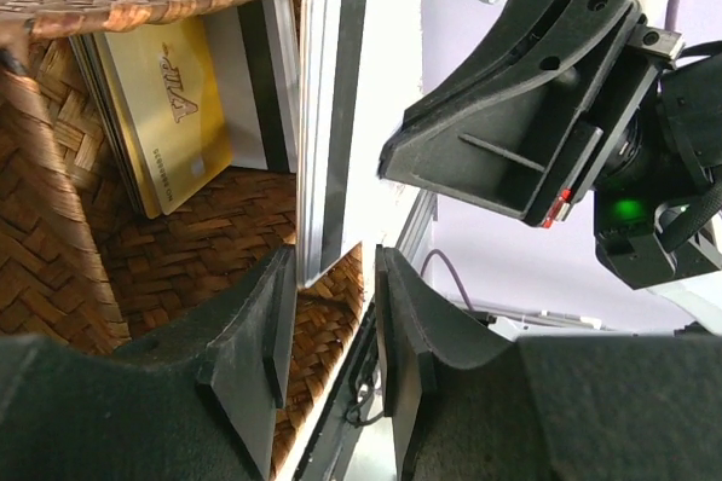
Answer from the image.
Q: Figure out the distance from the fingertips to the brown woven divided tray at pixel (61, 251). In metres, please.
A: 0.075
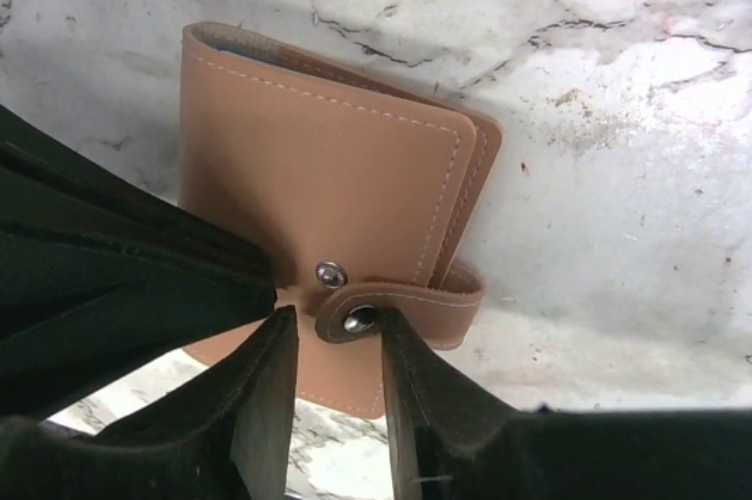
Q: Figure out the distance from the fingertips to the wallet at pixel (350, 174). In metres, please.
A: 0.043
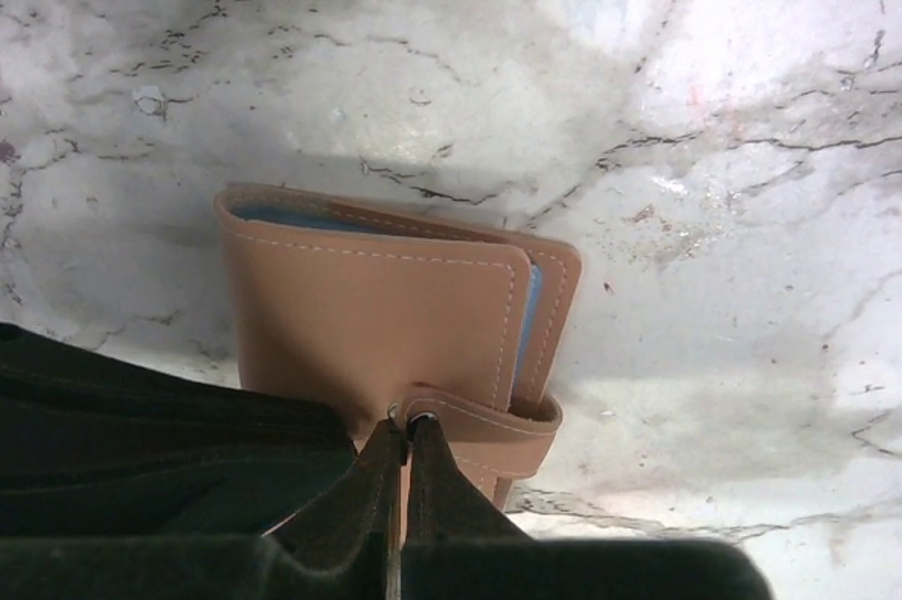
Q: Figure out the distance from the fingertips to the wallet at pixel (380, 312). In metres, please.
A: 0.033
